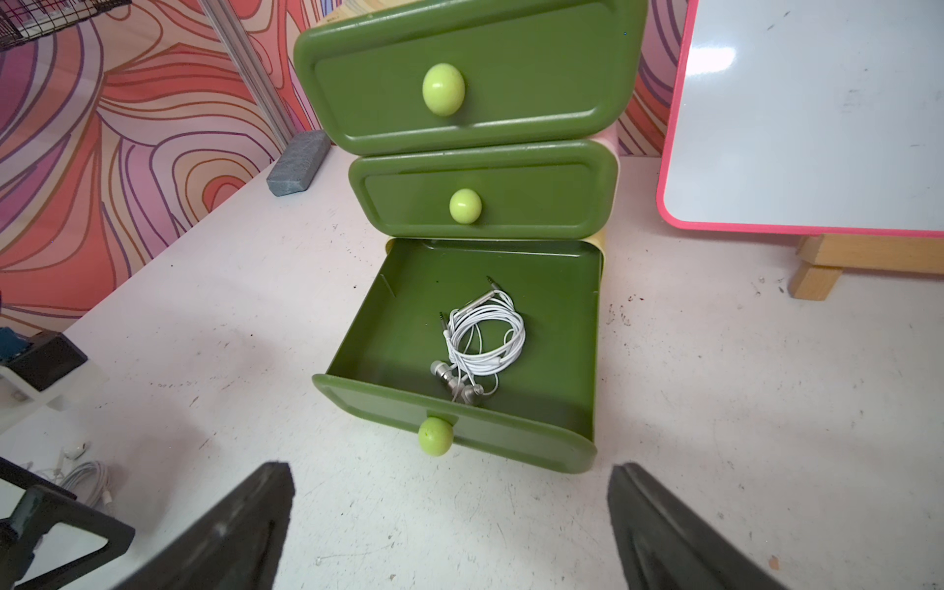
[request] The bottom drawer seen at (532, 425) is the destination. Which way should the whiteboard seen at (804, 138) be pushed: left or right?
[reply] left
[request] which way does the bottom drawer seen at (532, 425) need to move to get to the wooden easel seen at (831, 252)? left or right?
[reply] right
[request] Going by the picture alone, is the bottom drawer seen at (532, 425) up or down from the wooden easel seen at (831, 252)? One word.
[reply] down
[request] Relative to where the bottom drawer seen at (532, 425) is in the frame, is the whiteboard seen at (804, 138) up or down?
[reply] up
